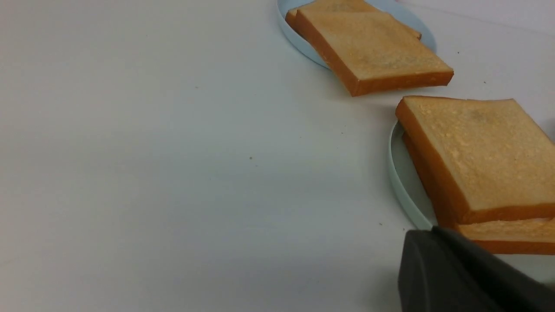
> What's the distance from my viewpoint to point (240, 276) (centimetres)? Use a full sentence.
In this image, the depth of point (240, 276) is roughly 22.3 cm.
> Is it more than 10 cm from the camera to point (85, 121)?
Yes.
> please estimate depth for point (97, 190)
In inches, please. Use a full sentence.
Point (97, 190) has a depth from the camera of 9.3 in.
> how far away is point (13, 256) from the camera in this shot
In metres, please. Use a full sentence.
The depth of point (13, 256) is 0.200 m.
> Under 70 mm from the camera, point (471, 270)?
No.
